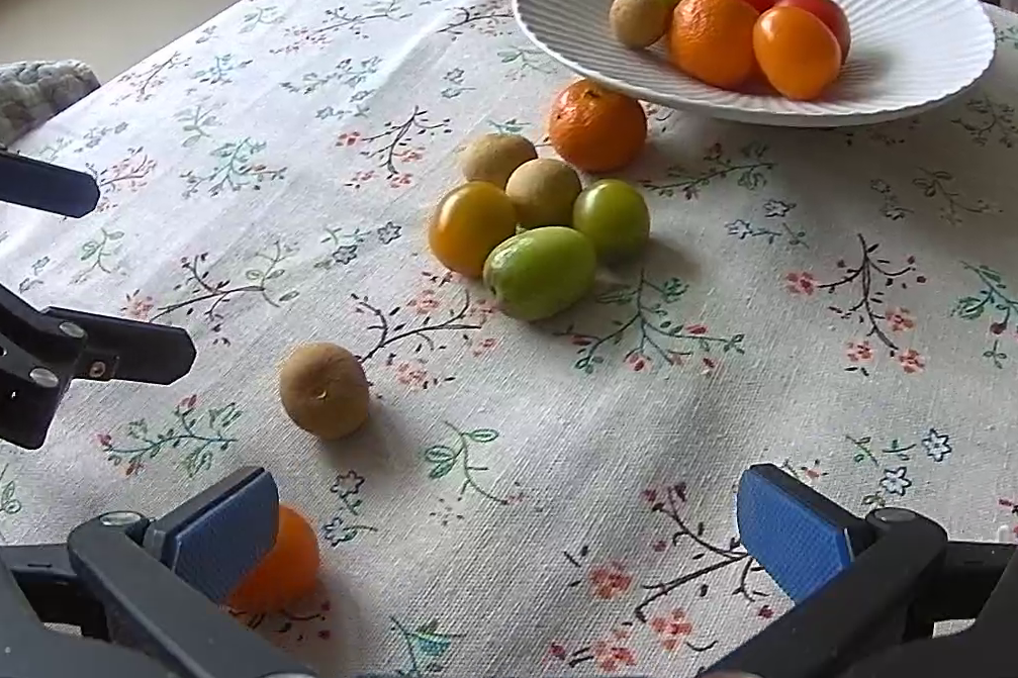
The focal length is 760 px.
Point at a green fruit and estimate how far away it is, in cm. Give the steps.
Pixel: (539, 271)
Opposite edges: (495, 294), (593, 245)
Size in pixels = √((593 - 495)² + (294 - 245)²) = 110 px
Physical size ≈ 3.3 cm
Depth = focal length × physical size / size in pixels = 760 × 3.3 / 110 = 22.8 cm
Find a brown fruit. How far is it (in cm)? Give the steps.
Pixel: (319, 380)
Opposite edges: (324, 343), (324, 439)
Size in pixels = 439 - 343 = 96 px
Physical size ≈ 2.7 cm
Depth = focal length × physical size / size in pixels = 760 × 2.7 / 96 = 21.4 cm
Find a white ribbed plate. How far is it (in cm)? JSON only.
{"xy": [920, 38], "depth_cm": 28.1}
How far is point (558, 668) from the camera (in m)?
0.16
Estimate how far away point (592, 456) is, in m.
0.20
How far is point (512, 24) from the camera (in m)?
0.38
